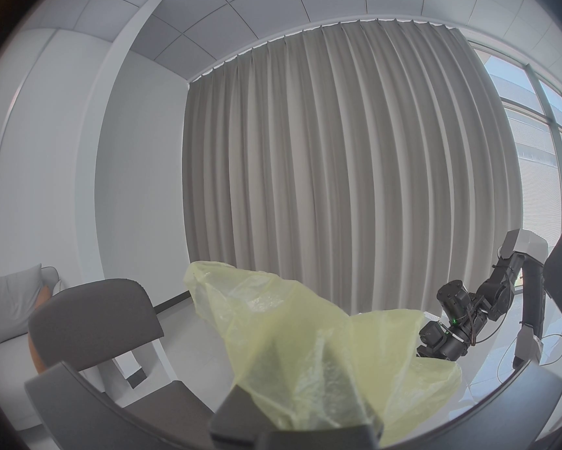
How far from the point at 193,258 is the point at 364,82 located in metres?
2.528

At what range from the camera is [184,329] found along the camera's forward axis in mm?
1271

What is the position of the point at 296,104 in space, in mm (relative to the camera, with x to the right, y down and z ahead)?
(130, -1079, 1317)

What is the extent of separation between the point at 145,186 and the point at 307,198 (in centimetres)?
166.7

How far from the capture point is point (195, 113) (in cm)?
176.7

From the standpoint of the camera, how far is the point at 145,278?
1.418 m

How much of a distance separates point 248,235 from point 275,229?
0.333 m

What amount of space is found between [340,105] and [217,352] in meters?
2.115

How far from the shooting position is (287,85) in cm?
129.3

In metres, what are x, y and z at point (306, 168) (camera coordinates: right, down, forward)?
(0.212, -0.475, 1.370)

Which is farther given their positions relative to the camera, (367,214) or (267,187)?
(267,187)

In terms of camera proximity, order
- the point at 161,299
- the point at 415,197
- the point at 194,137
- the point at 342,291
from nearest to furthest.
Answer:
the point at 415,197 < the point at 342,291 < the point at 161,299 < the point at 194,137

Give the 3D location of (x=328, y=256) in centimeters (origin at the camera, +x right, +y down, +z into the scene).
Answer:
(39.0, 25.7, 133.1)

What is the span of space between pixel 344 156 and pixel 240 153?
0.987m

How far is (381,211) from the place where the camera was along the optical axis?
1130 millimetres

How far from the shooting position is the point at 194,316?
147.6 centimetres

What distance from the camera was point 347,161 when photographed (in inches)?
46.74

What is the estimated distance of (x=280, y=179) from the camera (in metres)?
1.450

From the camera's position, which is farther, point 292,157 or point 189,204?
point 189,204

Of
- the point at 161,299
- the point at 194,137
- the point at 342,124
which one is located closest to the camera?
the point at 342,124

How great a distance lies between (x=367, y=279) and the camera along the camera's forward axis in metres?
1.218

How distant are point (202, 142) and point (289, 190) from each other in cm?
122.9

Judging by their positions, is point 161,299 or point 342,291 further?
point 161,299
